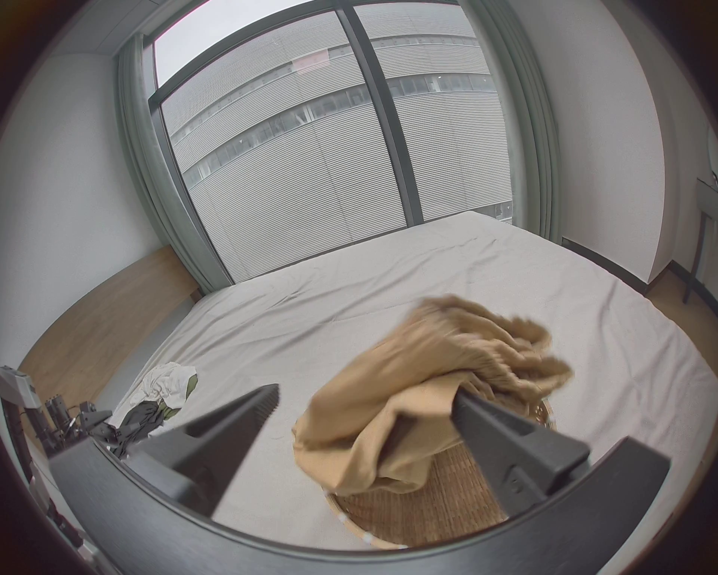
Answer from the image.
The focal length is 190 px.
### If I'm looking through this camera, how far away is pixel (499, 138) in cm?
81

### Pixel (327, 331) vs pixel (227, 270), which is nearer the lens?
pixel (327, 331)

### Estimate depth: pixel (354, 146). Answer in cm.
97

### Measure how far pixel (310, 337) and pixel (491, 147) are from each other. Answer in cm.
138

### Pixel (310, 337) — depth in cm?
50

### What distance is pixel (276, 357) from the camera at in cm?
47

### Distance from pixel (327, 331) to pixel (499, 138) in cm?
141

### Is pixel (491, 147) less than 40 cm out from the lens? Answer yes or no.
no

